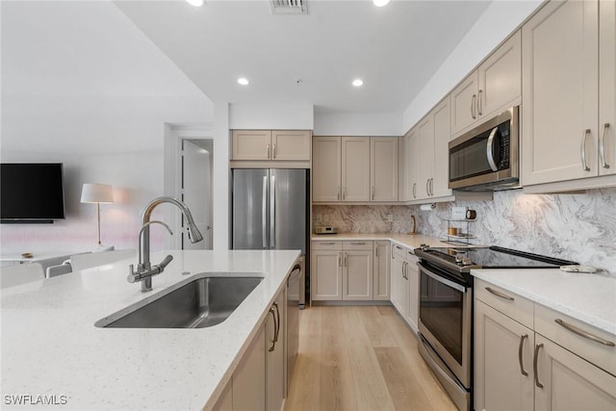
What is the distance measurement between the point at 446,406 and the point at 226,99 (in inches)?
144

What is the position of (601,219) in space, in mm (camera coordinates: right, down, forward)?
(1554, 77, 1391)

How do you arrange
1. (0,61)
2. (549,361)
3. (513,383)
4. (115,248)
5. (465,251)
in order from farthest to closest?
(115,248) > (0,61) > (465,251) > (513,383) > (549,361)

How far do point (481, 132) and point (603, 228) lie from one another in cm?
85

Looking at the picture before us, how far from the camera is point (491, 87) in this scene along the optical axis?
1777mm

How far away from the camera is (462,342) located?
1.59m

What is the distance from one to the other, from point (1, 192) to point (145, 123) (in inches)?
94.3

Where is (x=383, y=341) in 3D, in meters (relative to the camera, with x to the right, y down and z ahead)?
(0.73, 1.31, 2.54)

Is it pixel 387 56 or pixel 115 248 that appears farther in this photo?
pixel 115 248

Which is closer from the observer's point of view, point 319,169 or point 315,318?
point 315,318

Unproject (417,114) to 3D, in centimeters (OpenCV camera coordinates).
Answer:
(132, -111, 318)

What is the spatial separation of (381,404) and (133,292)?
5.44ft

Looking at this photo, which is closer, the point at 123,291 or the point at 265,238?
the point at 123,291

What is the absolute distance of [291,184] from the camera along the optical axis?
3.44 metres

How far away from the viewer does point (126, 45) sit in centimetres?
264

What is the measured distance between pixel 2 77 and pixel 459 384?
5962mm

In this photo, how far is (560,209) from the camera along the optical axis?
163cm

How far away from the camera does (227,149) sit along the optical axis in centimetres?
345

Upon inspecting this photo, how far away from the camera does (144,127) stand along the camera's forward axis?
157 inches

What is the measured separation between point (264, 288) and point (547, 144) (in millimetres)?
1575

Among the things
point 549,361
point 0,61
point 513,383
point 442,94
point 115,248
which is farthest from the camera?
point 115,248

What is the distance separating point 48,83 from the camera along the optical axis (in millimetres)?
3600

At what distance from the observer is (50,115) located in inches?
159
